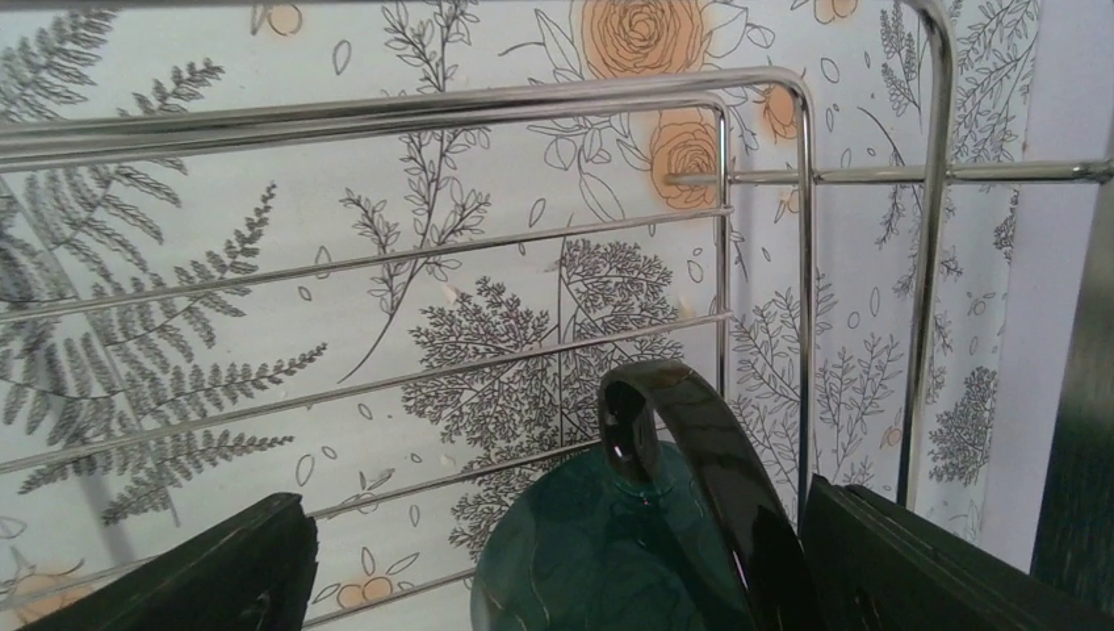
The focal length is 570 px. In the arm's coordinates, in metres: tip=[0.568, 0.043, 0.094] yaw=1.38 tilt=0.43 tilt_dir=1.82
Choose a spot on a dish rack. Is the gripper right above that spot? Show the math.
Dish rack: at (40, 145)
Going straight down, the gripper lands at: (470, 371)
Offset right in the picture ≈ -0.091 m
Offset up in the picture ≈ 0.066 m
Picture right, in the arm's axes = (cos(yaw), sin(yaw)) = (cos(1.38), sin(1.38)) = (0.190, 0.982)
Picture up, in the arm's axes = (-sin(yaw), cos(yaw)) = (-0.982, 0.190)
Move = offset right × picture right + offset up × picture up = -0.091 × (0.190, 0.982) + 0.066 × (-0.982, 0.190) = (-0.082, -0.077) m
Goal = tip + move = (0.568, 0.043) + (-0.082, -0.077) = (0.486, -0.034) m
Distance to move = √((-0.082)² + (-0.077)²) = 0.112 m
Lined up (within 0.02 m)? 0.112 ≥ 0.02, so no
